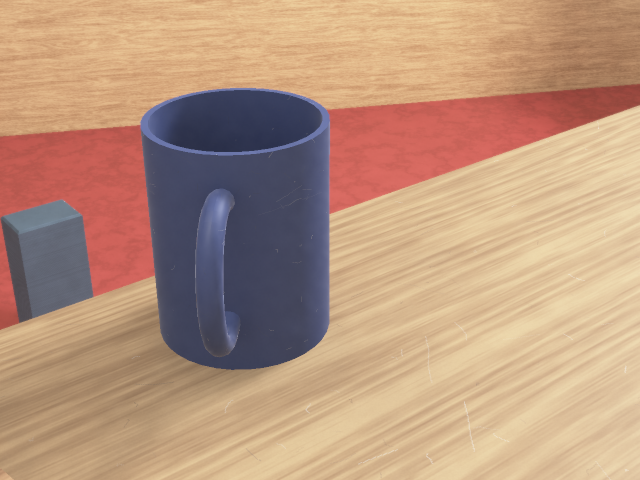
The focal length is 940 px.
Prompt: So how far is pixel <405, 257> from the mug at <258, 227>, in metres? Leave out the unit.
Response: 0.134

Prompt: I'd like the distance from the camera to pixel <206, 212>. Use metres. Leave out the unit.
Response: 0.335

Prompt: From the camera, how far is pixel <299, 111>, in metres? Leave out the unit.
Response: 0.404

Prompt: Can you see whether pixel <190, 237> or pixel <73, 120> is farther from the camera?
Response: pixel <73, 120>

Prompt: How far is pixel <299, 111> to pixel <206, 212>, in metres? Leave out the unit.
Response: 0.088

